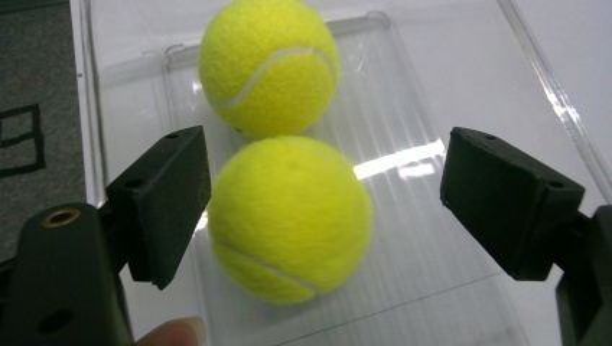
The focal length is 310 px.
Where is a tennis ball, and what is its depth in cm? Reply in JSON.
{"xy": [269, 55], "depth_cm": 12.1}
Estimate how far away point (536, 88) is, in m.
0.20
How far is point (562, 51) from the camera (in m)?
0.21
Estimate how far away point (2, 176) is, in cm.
84.1
